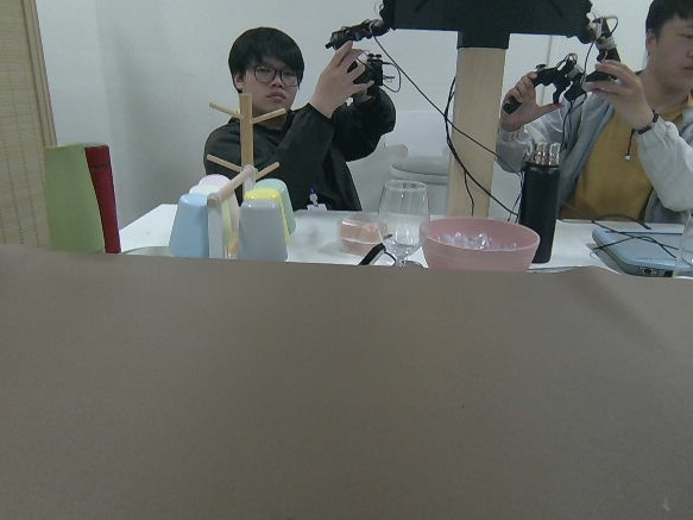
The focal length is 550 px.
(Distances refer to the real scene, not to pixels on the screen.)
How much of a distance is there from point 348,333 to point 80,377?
0.239 metres

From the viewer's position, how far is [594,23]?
1.218 metres

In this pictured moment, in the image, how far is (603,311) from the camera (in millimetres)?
607

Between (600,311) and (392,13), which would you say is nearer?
(600,311)

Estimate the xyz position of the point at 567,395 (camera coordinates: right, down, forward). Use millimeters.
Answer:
(182, 112, 449)

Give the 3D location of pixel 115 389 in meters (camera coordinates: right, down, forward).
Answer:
(-0.185, 0.104, 0.447)

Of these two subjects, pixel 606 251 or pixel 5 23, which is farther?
pixel 5 23

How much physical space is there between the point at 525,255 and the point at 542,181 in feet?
0.790

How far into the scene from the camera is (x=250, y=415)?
41.8cm

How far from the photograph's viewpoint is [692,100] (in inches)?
56.64

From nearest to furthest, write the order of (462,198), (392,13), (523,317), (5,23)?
1. (523,317)
2. (392,13)
3. (462,198)
4. (5,23)

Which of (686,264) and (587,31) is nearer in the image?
(686,264)

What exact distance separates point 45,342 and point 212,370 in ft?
0.551

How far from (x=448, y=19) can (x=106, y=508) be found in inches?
44.63

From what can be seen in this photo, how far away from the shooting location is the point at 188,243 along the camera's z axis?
31.28 inches

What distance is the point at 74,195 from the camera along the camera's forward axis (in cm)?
76.3

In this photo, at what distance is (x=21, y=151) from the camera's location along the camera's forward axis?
1669mm

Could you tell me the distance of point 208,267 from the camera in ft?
2.333

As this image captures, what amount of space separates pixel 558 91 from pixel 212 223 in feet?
2.967

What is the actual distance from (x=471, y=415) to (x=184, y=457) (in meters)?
0.211

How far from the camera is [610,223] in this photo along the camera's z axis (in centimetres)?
137.7

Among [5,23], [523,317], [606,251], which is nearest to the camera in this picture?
[523,317]

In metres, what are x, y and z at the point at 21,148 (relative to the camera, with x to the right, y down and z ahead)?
(-0.963, -0.332, 1.668)
